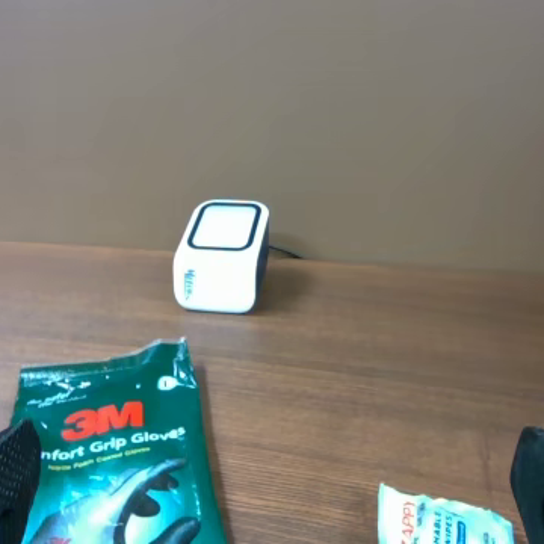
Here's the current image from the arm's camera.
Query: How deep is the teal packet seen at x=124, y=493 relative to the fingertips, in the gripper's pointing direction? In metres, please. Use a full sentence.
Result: Measured along the approach axis, the fingertips are short of the teal packet seen at x=124, y=493 by 0.14m.
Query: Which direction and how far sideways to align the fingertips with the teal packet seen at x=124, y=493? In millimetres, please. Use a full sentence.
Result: With respect to the gripper tips, the lateral displacement of the teal packet seen at x=124, y=493 is 91mm to the left.
